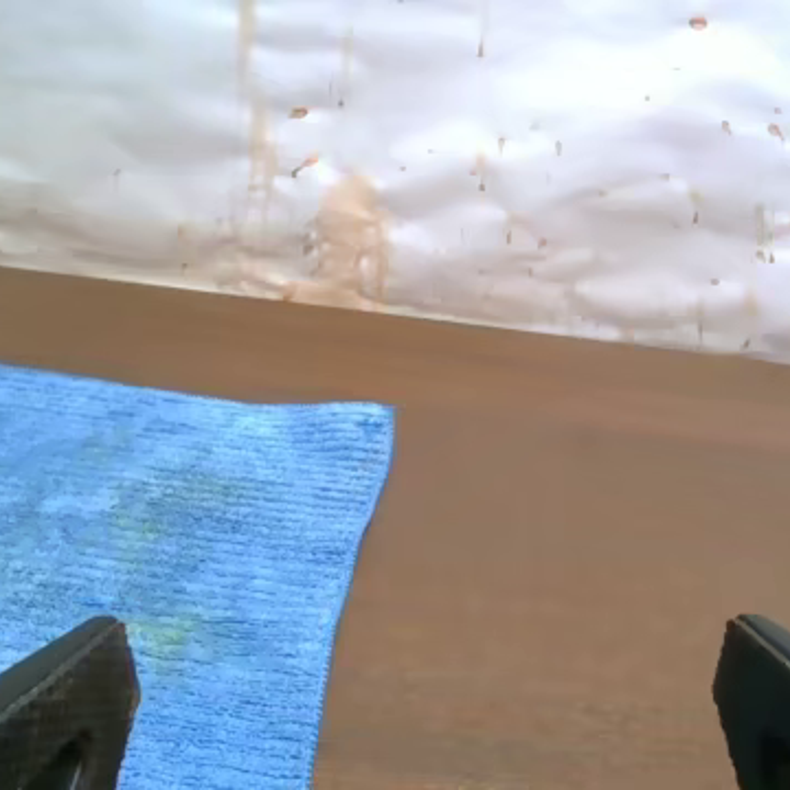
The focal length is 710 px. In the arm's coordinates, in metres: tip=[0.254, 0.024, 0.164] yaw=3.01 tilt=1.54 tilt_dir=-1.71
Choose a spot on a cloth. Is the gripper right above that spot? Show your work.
Cloth: pixel (51, 549)
Spot straight below the gripper: below the image
Gap right in the image ~ -0.167 m
Gap up in the image ~ 0.183 m
Image right, in the arm's axes = (cos(yaw), sin(yaw)) = (cos(3.01), sin(3.01)) = (-0.991, 0.131)
Image up, in the arm's axes = (-sin(yaw), cos(yaw)) = (-0.131, -0.991)
Move = gap right * image right + gap up * image up = -0.167 * (-0.991, 0.131) + 0.183 * (-0.131, -0.991) = (0.142, -0.203) m
Target = tip + move = (0.254, 0.024) + (0.142, -0.203) = (0.396, -0.179) m
Length of the move = sqrt(0.142**2 + (-0.203)**2) = 0.248 m
Lined up (within 0.02 m)? 0.248 >= 0.02, so no
